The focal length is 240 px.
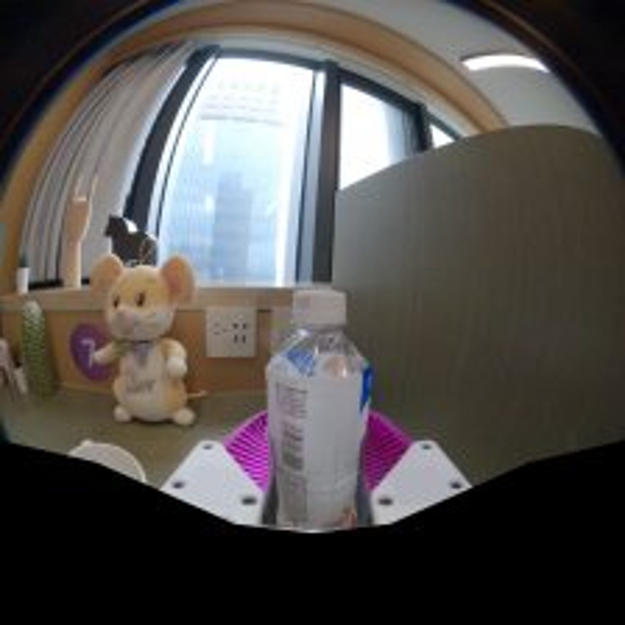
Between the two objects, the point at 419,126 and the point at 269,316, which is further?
the point at 419,126

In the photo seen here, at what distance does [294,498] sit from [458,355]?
19.9 cm

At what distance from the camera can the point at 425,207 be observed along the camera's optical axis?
241 mm

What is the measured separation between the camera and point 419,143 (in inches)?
49.96

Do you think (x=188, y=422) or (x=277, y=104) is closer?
(x=188, y=422)

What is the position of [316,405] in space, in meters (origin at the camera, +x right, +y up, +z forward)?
(0.001, -0.038, 0.094)

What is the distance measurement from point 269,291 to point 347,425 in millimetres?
357

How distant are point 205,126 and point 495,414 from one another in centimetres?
136.2

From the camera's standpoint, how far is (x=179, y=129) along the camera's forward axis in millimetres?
740

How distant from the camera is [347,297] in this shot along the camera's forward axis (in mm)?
417

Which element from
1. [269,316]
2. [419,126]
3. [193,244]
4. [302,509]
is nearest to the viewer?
[302,509]

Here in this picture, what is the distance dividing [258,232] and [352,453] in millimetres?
1077

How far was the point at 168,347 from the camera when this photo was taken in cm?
31.4

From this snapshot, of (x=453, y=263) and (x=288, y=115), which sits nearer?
(x=453, y=263)

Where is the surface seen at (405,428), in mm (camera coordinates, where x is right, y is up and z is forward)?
(122, -153, 278)

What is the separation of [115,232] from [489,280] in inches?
23.99

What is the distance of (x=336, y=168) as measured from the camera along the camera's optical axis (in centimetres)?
98.8

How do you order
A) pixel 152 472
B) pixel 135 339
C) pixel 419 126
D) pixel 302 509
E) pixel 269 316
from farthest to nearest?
pixel 419 126, pixel 269 316, pixel 135 339, pixel 152 472, pixel 302 509

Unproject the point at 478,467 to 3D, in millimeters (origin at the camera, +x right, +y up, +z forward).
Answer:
(169, -160, 163)

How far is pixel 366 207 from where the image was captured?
1.147 ft

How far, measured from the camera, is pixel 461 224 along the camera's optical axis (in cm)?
19.9

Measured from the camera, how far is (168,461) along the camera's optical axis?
21.9 centimetres

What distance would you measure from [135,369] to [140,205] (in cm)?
75.2
